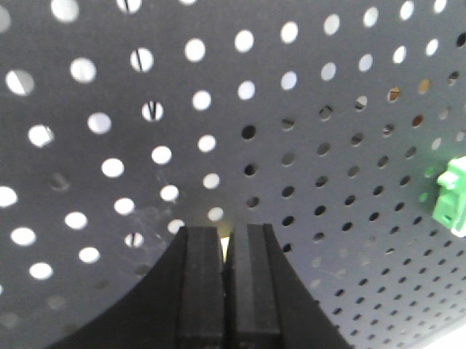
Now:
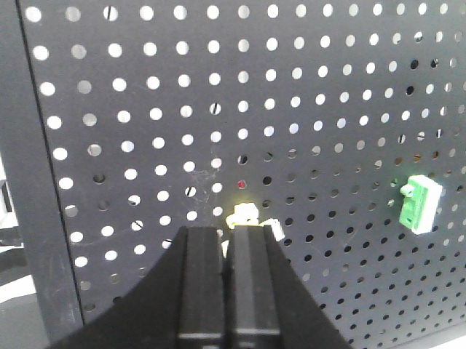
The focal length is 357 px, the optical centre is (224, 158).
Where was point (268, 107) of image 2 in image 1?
[244, 95]
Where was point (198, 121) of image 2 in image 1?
[129, 133]
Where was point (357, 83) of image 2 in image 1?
[384, 37]
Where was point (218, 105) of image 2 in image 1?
[160, 102]
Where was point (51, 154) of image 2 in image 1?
out of view
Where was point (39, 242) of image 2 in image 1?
out of view
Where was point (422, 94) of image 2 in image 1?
out of view
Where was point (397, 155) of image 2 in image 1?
[435, 134]
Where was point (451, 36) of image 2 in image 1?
out of view
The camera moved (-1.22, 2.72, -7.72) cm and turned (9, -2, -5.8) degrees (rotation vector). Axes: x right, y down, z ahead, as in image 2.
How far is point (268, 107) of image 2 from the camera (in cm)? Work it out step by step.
Match in image 1: (244, 95)
Lens distortion: small
Without the rotation = (244, 95) rotated by (-9, 2, 5.8) degrees = (260, 154)
Shift in y = 154 − 107 = 47 px
Pixels from centre = 154 − 158 = -4 px
Depth = (focal length × move down − pixels from centre × move ahead) / shift = (357 × 2.72 − (-4) × (-7.72)) / 47 = (971.04 − 30.88) / 47 = 940.16 / 47 = 20.0 cm
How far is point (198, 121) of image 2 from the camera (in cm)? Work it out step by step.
Match in image 1: (129, 133)
Lens distortion: small
Without the rotation = (129, 133) rotated by (-9, 2, 5.8) degrees = (142, 180)
Shift in y = 180 − 121 = 59 px
Pixels from centre = 180 − 158 = 22 px
Depth = (focal length × move down − pixels from centre × move ahead) / shift = (357 × 2.72 − 22 × (-7.72)) / 59 = (971.04 − (-169.84)) / 59 = 1140.88 / 59 = 19.3 cm
